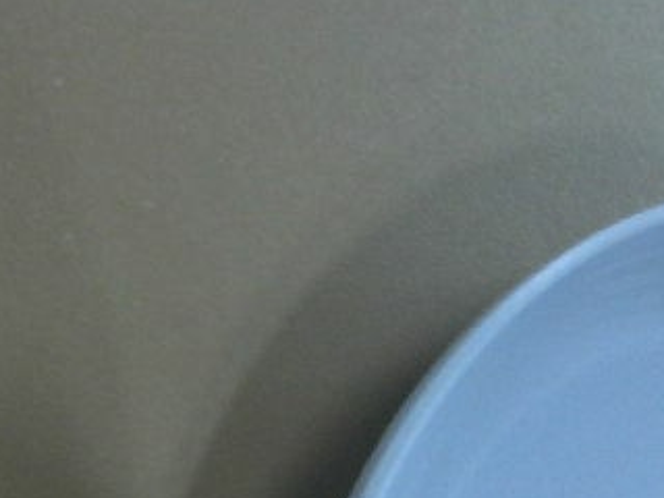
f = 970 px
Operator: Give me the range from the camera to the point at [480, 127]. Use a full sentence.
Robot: The range from the camera to the point at [480, 127] is 18.1 cm.
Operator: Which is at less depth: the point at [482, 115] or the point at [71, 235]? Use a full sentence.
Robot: The nearer to the camera, of the point at [482, 115] and the point at [71, 235], is the point at [71, 235].
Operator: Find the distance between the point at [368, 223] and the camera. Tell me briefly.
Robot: The depth of the point at [368, 223] is 16.7 cm.
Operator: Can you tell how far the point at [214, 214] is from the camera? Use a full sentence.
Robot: The distance from the camera to the point at [214, 214] is 15.2 cm.
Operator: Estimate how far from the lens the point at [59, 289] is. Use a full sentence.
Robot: The distance between the lens and the point at [59, 289] is 13.8 cm.
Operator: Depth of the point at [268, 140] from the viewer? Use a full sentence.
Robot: From the lens, the point at [268, 140] is about 15.7 cm away.
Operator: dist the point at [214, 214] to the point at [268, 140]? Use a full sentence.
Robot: The distance separating the point at [214, 214] and the point at [268, 140] is roughly 1.6 cm.
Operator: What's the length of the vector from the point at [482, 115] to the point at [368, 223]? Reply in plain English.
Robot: Straight-line distance, the point at [482, 115] to the point at [368, 223]: 3.2 cm.
